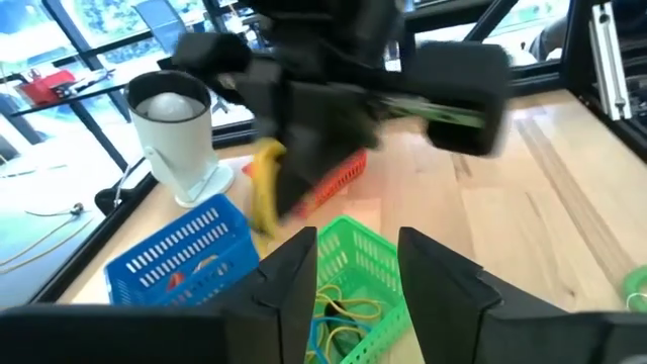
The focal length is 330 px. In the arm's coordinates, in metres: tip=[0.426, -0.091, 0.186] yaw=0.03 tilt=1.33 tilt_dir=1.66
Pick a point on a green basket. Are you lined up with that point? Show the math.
Green basket: at (358, 256)
Where the gripper would land if it went straight down: below the image
Gap right in the image: about -0.019 m
Gap up in the image: about 0.156 m
Image right, in the arm's axes = (cos(yaw), sin(yaw)) = (cos(0.03), sin(0.03)) = (1.000, 0.030)
Image up, in the arm's axes = (-sin(yaw), cos(yaw)) = (-0.030, 1.000)
Move = gap right * image right + gap up * image up = -0.019 * (1.000, 0.030) + 0.156 * (-0.030, 1.000) = (-0.024, 0.155) m
Target = tip + move = (0.426, -0.091) + (-0.024, 0.155) = (0.402, 0.064) m
Length of the move = sqrt((-0.024)^2 + 0.155^2) = 0.157 m
Lined up (within 0.02 m)? 0.157 >= 0.02, so no
